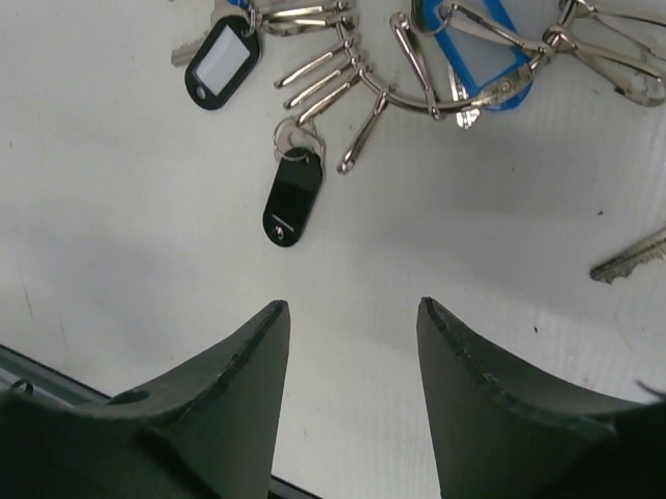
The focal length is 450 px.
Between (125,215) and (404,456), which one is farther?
(125,215)

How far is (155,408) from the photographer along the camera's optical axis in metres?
0.06

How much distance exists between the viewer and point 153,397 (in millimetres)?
73

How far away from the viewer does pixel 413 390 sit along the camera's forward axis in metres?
0.20

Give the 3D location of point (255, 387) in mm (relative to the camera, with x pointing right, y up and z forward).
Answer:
(-17, -30, 98)

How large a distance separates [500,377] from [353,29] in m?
0.14

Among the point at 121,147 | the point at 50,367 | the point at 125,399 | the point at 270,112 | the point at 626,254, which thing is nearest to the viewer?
the point at 125,399

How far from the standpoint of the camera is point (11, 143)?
307mm

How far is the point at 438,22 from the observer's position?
149mm

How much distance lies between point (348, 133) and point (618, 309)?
0.12 m

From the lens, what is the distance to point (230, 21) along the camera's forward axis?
0.18m

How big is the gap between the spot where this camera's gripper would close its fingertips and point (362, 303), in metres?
0.05

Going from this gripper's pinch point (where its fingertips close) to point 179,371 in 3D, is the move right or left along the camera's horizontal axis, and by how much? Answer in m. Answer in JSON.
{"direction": "left", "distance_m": 0.037}

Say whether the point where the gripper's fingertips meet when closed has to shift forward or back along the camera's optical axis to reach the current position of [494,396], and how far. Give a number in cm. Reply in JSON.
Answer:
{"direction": "back", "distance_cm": 7.9}

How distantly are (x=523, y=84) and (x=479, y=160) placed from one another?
2.9 cm

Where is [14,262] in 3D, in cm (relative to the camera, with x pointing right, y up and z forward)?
(-24.6, -1.0, 35.8)

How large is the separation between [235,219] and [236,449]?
15.5 centimetres

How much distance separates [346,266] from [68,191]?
0.20 meters

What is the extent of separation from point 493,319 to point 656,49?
0.10m

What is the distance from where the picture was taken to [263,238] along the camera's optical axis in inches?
8.66

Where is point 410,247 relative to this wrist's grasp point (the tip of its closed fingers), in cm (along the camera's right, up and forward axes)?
(2.5, 2.0, 3.3)

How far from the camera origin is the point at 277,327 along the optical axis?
0.12m

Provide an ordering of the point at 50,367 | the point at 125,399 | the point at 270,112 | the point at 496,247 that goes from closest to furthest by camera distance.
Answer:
the point at 125,399 → the point at 496,247 → the point at 270,112 → the point at 50,367

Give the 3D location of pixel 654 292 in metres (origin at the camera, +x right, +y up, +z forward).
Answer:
(0.106, -0.014, 0.141)

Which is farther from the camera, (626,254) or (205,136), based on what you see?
(205,136)

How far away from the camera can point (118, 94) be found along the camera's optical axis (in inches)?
9.49

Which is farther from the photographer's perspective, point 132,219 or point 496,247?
point 132,219
